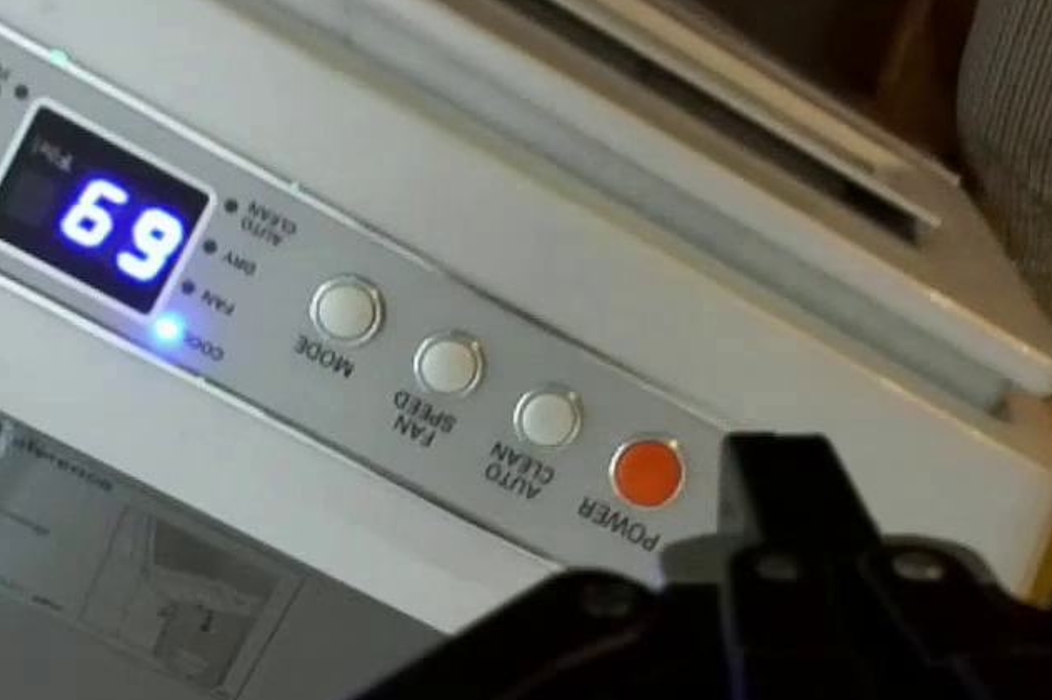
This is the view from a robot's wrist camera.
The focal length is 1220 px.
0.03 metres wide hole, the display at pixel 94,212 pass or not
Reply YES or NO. NO
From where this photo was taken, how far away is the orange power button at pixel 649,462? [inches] 11.1 inches
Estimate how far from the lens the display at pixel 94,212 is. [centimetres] 26.4 centimetres
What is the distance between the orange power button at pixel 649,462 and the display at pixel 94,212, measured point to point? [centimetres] 13.4 centimetres
